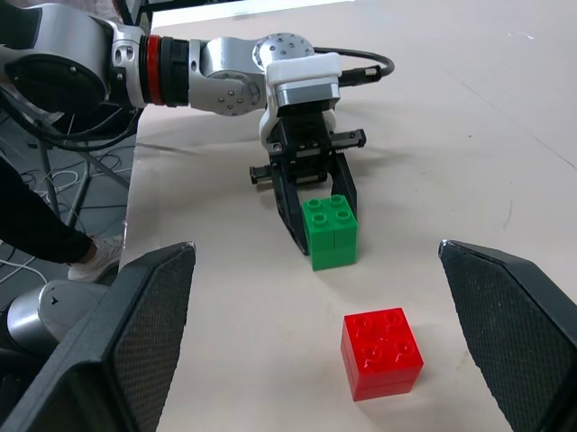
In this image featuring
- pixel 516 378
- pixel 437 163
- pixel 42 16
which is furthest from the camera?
pixel 437 163

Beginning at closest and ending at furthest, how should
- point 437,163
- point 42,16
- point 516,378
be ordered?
point 516,378 → point 42,16 → point 437,163

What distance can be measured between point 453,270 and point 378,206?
0.193 m

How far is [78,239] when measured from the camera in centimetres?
109.1

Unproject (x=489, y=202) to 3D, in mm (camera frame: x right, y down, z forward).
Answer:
(161, -10, 277)

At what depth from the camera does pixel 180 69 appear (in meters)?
0.292

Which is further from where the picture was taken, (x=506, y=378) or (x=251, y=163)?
(x=251, y=163)

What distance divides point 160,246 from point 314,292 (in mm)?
124

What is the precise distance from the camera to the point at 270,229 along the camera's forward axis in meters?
0.275

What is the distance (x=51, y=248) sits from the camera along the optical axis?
3.229ft

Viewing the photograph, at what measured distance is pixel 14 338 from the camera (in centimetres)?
34.5

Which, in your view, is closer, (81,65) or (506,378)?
(506,378)

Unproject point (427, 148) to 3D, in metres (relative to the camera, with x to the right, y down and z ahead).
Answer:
(0.135, -0.064, 0.333)

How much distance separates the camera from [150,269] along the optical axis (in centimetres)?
7.5

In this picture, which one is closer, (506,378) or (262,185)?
(506,378)

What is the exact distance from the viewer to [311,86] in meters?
0.220

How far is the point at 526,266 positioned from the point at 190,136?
35.5cm

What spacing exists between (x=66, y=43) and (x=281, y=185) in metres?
0.184

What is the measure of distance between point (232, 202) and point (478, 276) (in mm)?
237

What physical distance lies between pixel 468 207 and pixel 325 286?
13.2 centimetres

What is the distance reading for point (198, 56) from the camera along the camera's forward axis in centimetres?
29.2

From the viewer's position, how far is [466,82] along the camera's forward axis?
42.3cm

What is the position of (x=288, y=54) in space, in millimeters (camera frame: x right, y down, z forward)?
(3, -133, 293)
